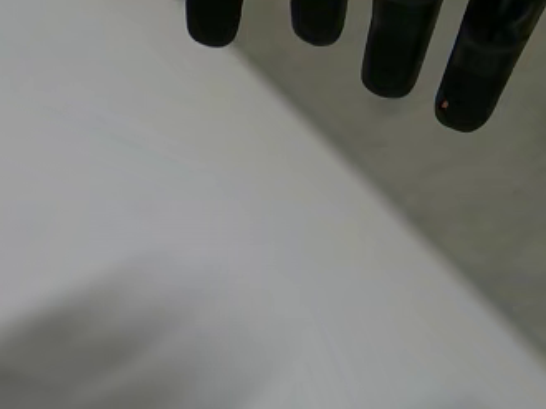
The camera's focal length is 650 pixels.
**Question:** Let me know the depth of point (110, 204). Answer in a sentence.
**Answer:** The depth is 0.352 metres.

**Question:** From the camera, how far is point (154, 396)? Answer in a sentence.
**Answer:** It's about 0.271 metres away.

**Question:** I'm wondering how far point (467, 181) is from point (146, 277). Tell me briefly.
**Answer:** 0.409 metres

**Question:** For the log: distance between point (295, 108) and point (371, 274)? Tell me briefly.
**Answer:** Looks like 0.241 metres.

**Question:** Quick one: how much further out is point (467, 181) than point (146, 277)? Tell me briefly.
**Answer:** About 0.322 metres.

